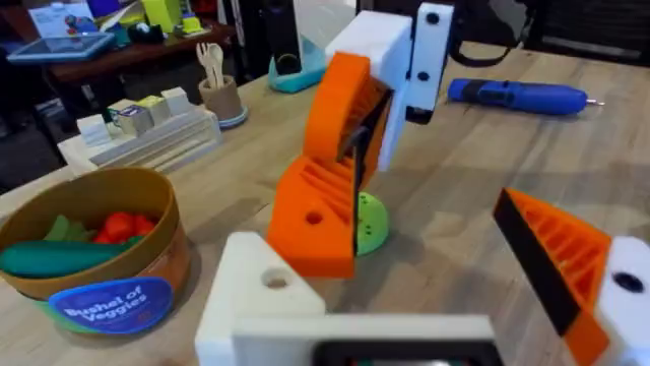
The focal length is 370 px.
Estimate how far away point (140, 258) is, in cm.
27.9
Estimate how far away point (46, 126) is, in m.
1.25
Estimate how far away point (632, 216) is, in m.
0.41
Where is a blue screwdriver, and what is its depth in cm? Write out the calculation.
Pixel: (529, 97)
Edges: (448, 91), (604, 103)
Size in pixels = √((604 - 448)² + (103 - 91)²) = 156 px
True size ≈ 24.7 cm
Distance from the camera = focal length × true size / size in pixels = 370 × 24.7 / 156 = 58.6 cm
